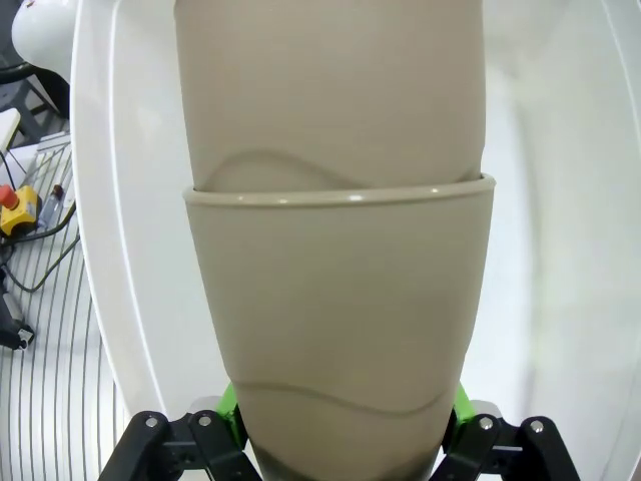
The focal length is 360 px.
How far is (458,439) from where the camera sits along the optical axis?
93 mm

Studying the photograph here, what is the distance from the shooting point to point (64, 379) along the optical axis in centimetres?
43.8

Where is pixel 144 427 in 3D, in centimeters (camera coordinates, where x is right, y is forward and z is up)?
(-4.8, 8.2, -4.8)

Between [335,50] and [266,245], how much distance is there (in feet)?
0.11

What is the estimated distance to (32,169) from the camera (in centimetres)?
61.0

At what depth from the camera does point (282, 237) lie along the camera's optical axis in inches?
2.37

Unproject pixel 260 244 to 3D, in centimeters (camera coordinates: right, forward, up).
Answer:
(-1.0, 6.2, 0.2)

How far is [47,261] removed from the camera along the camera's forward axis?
52.0 centimetres

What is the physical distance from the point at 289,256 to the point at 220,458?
0.06m

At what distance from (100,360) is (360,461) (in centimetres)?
51.9

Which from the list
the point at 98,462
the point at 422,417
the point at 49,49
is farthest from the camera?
the point at 98,462

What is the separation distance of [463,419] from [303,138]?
8.9 centimetres

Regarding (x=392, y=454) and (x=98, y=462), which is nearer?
(x=392, y=454)

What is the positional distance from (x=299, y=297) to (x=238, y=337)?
0.066ft

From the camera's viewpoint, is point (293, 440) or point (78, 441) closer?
point (293, 440)

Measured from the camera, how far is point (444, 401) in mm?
85

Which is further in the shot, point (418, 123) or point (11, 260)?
point (11, 260)

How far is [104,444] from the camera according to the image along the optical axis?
0.40 metres

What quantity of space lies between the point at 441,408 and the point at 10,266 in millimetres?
773

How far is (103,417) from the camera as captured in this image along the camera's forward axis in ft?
1.38

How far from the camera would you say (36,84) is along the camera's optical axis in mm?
1462

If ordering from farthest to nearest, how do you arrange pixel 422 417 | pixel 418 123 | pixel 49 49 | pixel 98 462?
pixel 98 462 → pixel 49 49 → pixel 422 417 → pixel 418 123

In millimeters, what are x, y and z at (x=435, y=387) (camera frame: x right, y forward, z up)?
(28, 79, -32)
